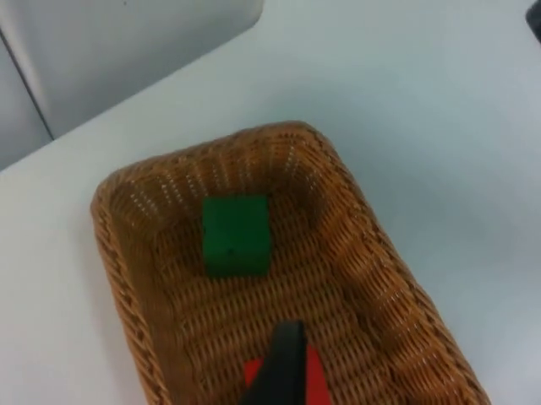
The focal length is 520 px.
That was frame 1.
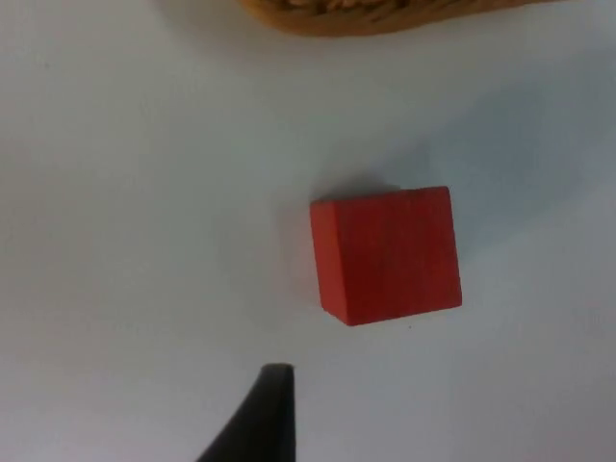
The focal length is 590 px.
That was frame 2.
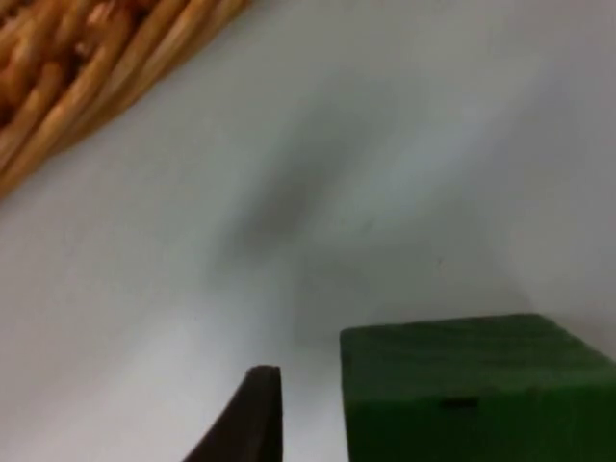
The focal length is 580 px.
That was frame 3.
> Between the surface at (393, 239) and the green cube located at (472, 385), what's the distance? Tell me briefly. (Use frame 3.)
Straight line: 5.1 cm.
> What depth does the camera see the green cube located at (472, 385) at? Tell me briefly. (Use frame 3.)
10.0 cm from the camera.
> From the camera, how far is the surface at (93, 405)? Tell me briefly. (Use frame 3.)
The depth is 15.0 cm.
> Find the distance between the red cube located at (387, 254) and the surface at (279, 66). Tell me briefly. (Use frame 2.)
The distance is about 10.3 cm.
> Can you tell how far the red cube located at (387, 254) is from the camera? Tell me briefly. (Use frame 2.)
Its depth is about 23.1 cm.
